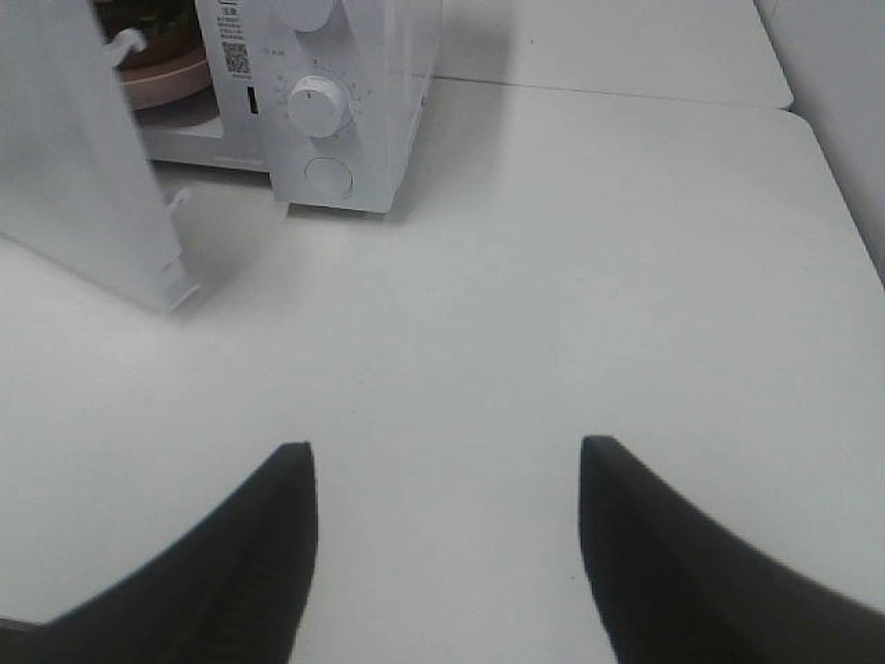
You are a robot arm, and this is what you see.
Input: If I'm looking through this camera, how far away is the round button @ (x=327, y=173)? No need to be exact. Reply in plain English.
Output: 20 inches.
Input: Give an estimate of the distance between the round button @ (x=327, y=173) and the big knob @ (x=318, y=100). No need to be exact. Reply in plain English.
Output: About 3 inches, straight-line.
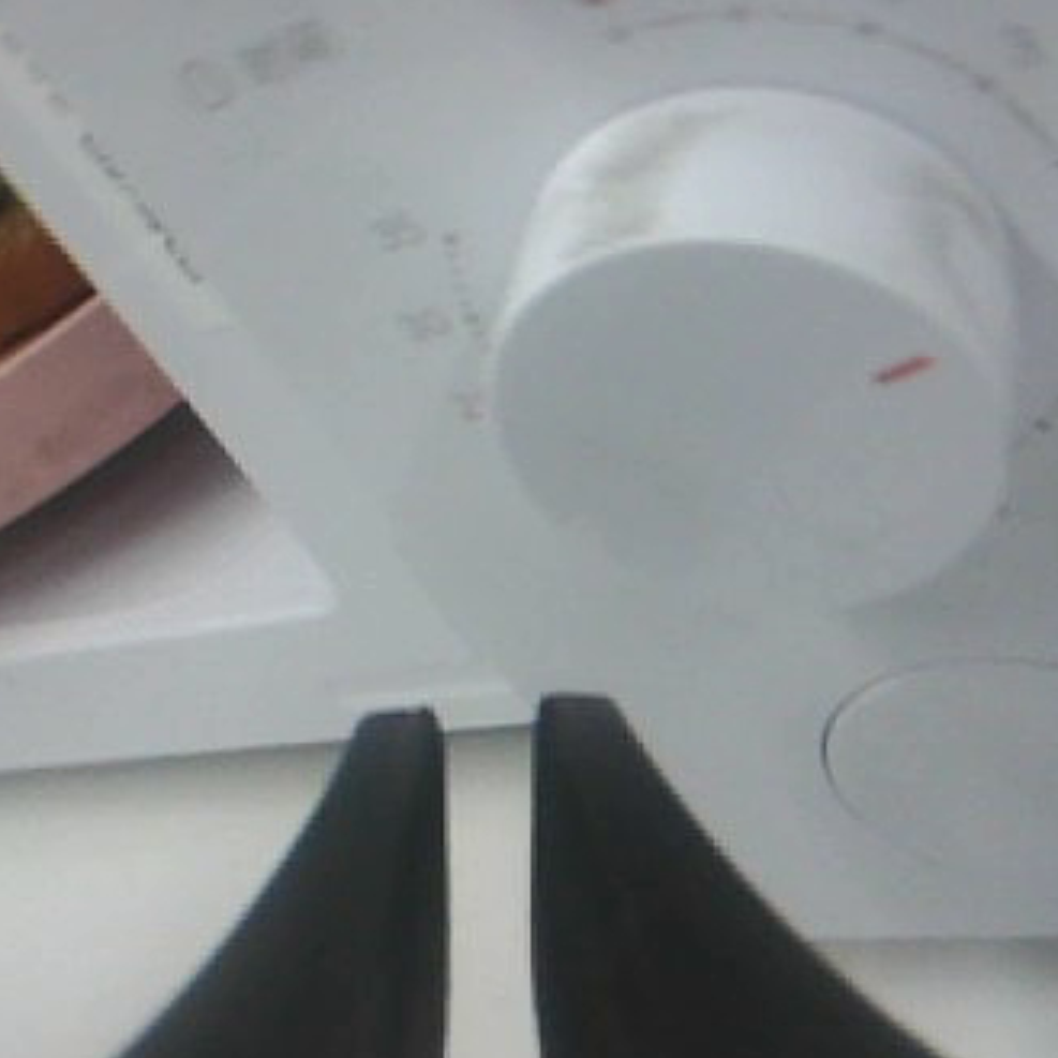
Input: If I'm looking through this camera, how far away is the big knob? No need to be exact. Reply in plain English.
Output: 4 inches.
Input: Give an estimate of the distance between the big knob @ (x=750, y=371) and the round button @ (x=1037, y=779). No need to be exact. Reply in plain English.
Output: About 3 inches, straight-line.
